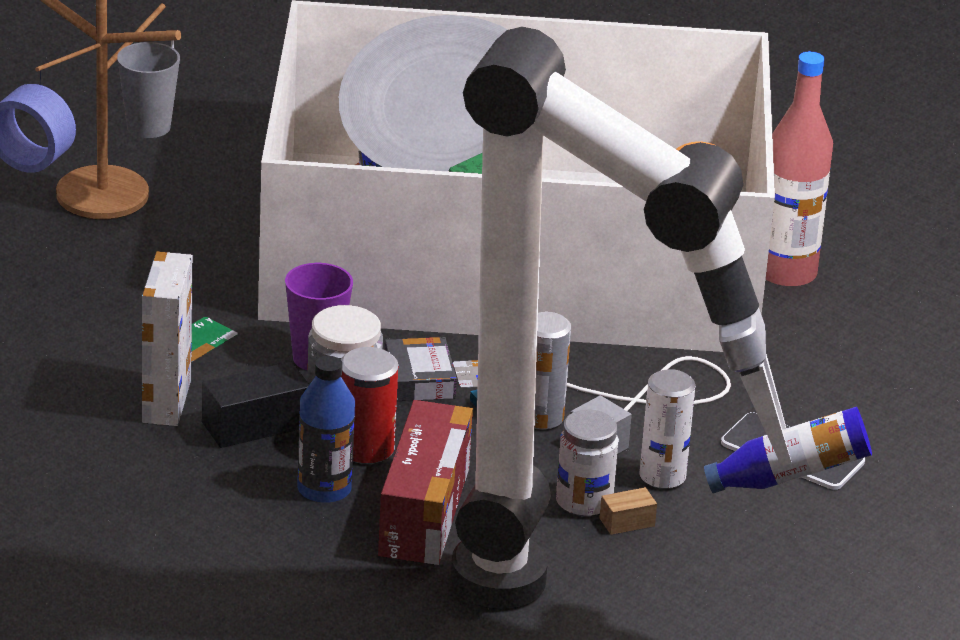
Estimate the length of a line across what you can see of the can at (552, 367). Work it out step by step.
True span: about 13.9 cm
Edges: (550, 428), (554, 313)
Span in the image = sqrt((554 - 550)^2 + (428 - 313)^2) = 115 px
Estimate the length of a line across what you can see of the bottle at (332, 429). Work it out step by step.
True span: about 6.1 cm
Edges: (299, 428), (353, 430)
Span in the image = sqrt((353 - 299)^2 + (430 - 428)^2) = 54 px
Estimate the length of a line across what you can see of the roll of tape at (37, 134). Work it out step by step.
True span: about 10.4 cm
Edges: (37, 84), (37, 171)
Span in the image = 171 - 84 = 87 px
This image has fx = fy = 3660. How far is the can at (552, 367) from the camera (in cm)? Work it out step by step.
Depth = focal length * true span / span in the image = 3660 * 13.9 / 115 = 442.4 cm
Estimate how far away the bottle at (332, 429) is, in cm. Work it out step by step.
Depth = focal length * true span / span in the image = 3660 * 6.1 / 54 = 413.4 cm
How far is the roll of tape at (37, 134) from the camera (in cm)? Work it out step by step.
Depth = focal length * true span / span in the image = 3660 * 10.4 / 87 = 437.5 cm
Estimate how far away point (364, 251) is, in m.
4.329
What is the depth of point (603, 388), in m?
4.304
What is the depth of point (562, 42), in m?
4.609
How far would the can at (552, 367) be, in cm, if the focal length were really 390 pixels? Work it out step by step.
Depth = focal length * true span / span in the image = 390 * 13.9 / 115 = 47.1 cm
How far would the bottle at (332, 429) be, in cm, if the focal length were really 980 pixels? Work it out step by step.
Depth = focal length * true span / span in the image = 980 * 6.1 / 54 = 110.7 cm
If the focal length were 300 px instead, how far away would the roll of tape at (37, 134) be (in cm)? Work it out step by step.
Depth = focal length * true span / span in the image = 300 * 10.4 / 87 = 35.9 cm
